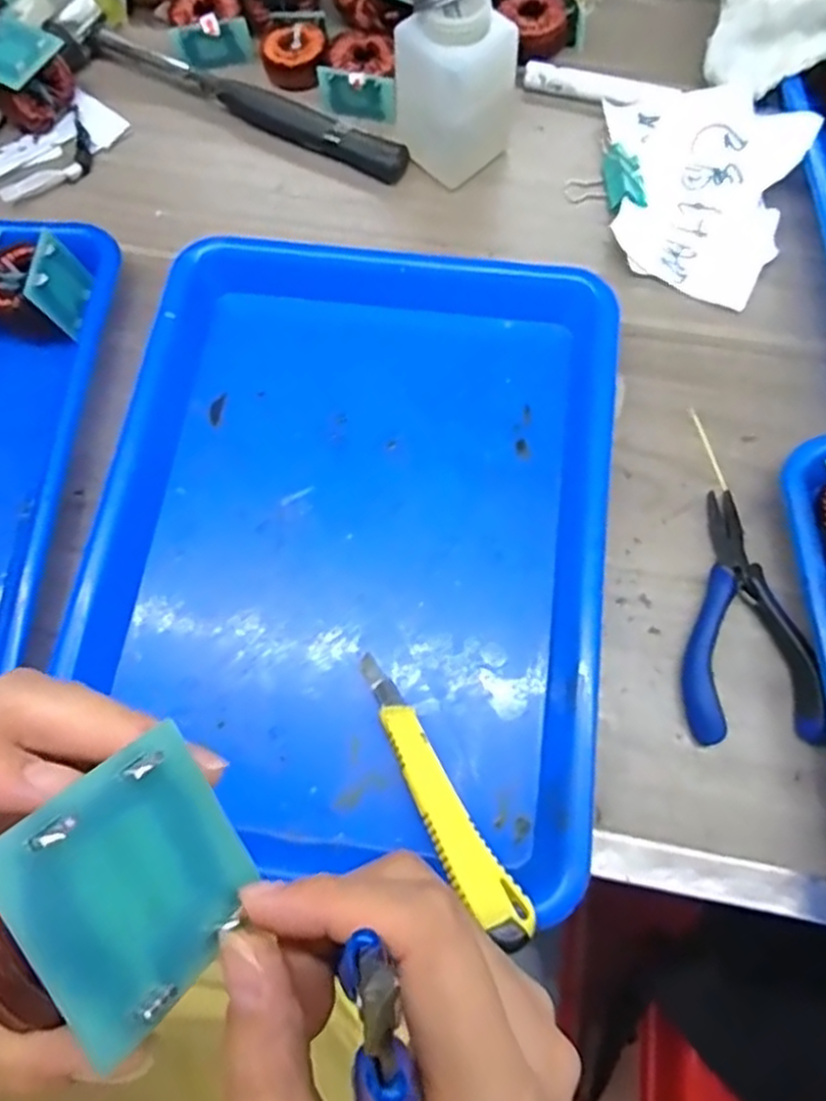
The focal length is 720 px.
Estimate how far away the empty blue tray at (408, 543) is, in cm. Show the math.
Edge pixels: (333, 246), (333, 870)
Physical size across the view ≈ 32.1 cm
Size in the image = 870 − 246 = 624 px
Distance from the camera = focal length × physical size / size in the image = 720 × 32.1 / 624 = 37.0 cm
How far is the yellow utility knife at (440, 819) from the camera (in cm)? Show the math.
Edge pixels: (361, 658), (532, 938)
Physical size across the view ≈ 14.4 cm
Size in the image = √((532 − 361)² + (938 − 658)²) = 328 px
Distance from the camera = focal length × physical size / size in the image = 720 × 14.4 / 328 = 31.6 cm
